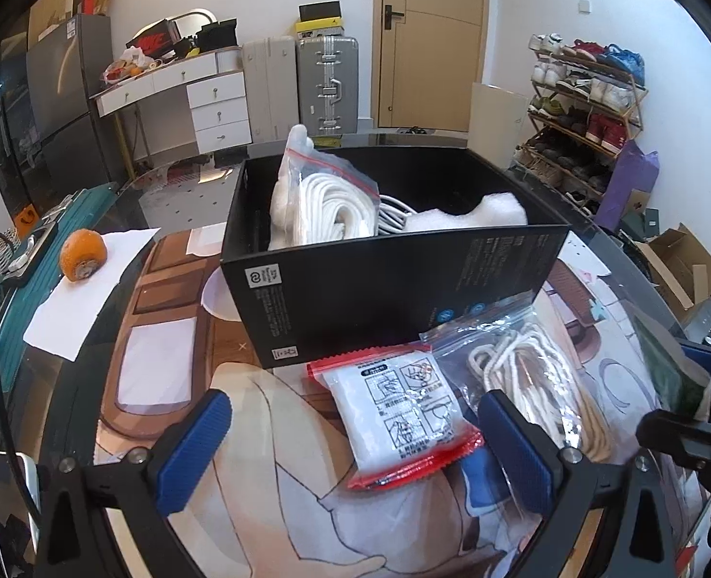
If I'm looking through this camera, how far away is the red-edged packet at (401, 414) (centimetres)?
11.1
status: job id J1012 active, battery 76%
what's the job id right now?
it's J1012
How far into the scene is the spot at (570, 357), counting from the camera (centimetres)?
15.5
How far does the spot at (433, 470) lie from the point of view of this shot (centimetres)?
10.3
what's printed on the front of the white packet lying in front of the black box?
it has a grid of little black line drawings with some text.
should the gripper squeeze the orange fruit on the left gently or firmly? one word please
gently
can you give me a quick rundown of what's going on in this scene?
a gripper with blue pads is reaching over a cluttered table covered with an illustrated print, where an open black box and some clear bags of white cord are sitting. there's also a small sealed packet and an orange fruit on a sheet of paper. behind the table you can see suitcases, a white desk with drawers, a door and a rack full of shoes.
